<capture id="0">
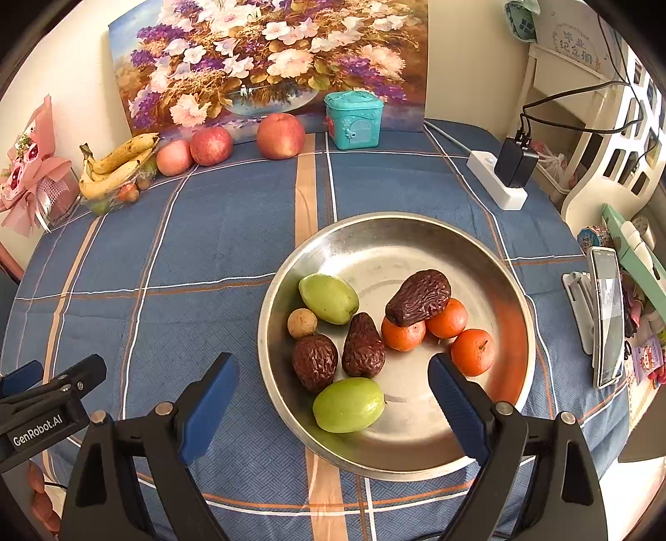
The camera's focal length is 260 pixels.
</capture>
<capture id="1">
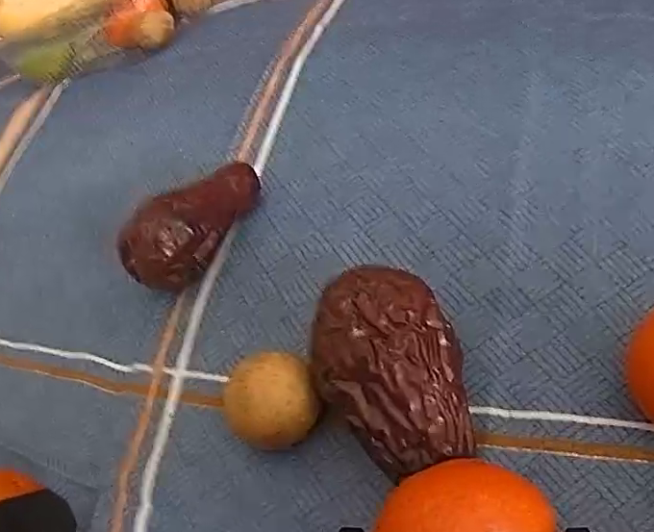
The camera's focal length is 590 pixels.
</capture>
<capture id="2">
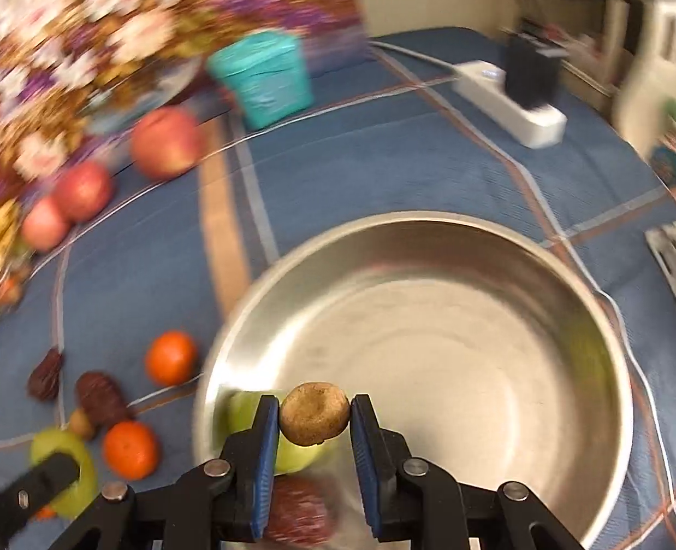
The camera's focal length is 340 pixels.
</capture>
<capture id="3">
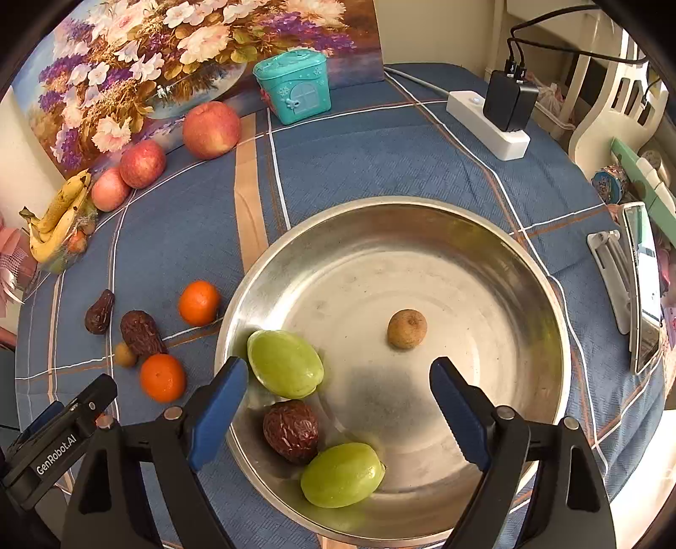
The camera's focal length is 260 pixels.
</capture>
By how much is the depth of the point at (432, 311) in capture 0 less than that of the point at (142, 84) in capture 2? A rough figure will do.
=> 5 inches
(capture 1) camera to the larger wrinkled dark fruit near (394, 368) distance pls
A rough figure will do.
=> 5 inches
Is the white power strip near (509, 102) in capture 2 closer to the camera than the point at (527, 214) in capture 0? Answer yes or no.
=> Yes
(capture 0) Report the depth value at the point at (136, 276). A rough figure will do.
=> 10 inches
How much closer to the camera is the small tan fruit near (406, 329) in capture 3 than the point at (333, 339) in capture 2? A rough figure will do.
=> 2 inches
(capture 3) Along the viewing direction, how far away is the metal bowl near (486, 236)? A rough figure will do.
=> 6 inches
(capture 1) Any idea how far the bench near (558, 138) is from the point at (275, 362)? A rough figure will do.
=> 4 inches
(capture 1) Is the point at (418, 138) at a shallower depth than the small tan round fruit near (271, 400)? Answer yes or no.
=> No
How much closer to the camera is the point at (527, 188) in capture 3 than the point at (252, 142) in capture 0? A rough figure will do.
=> 8 inches
